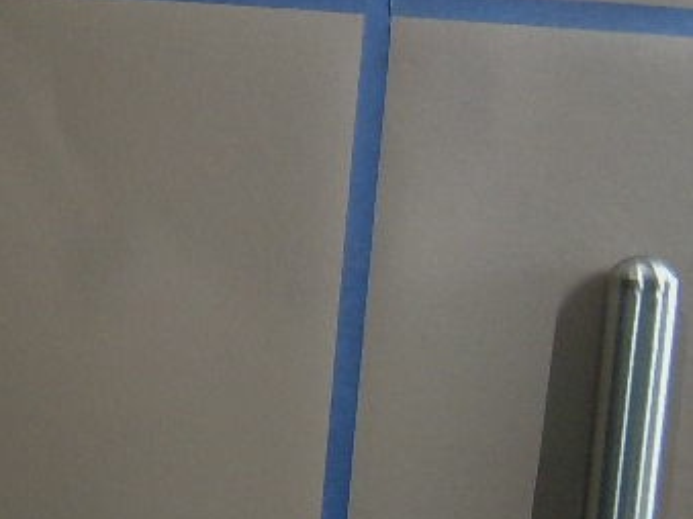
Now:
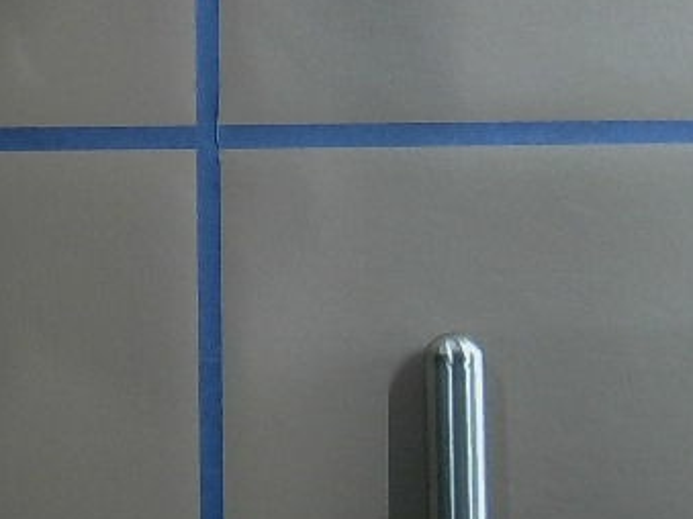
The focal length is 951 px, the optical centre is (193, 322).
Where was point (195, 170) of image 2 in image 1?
[360, 39]
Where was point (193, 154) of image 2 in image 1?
[359, 20]
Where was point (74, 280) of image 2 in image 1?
[207, 160]
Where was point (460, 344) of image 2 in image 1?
[655, 269]
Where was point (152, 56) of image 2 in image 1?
out of view
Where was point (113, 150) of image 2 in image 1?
[266, 7]
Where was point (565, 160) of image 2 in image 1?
out of view
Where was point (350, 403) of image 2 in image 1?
[511, 327]
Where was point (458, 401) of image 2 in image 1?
[644, 335]
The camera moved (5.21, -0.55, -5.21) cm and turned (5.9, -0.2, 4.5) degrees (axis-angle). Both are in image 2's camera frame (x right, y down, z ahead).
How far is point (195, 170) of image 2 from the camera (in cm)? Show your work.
In image 1: (360, 39)
Lens distortion: small
Corrected for the turn = (360, 39) rotated by (-5.9, 0.2, -4.5) degrees = (341, 131)
Disparity in x = 341 - 195 = 146 px
Pixels from centre = 341 - 193 = 148 px
Depth = (focal length * move right - pixels from centre * move ahead) / disparity = (951 * 5.21 - 148 * (-5.21)) / 146 = (4954.71 - (-771.08)) / 146 = 5725.79 / 146 = 39.2 cm
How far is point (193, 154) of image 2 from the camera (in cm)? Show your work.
In image 1: (359, 20)
Lens distortion: small
Corrected for the turn = (359, 20) rotated by (-5.9, 0.2, -4.5) degrees = (338, 113)
Disparity in x = 338 - 193 = 145 px
Pixels from centre = 338 - 193 = 145 px
Depth = (focal length * move right - pixels from centre * move ahead) / disparity = (951 * 5.21 - 145 * (-5.21)) / 145 = (4954.71 - (-755.45)) / 145 = 5710.16 / 145 = 39.4 cm
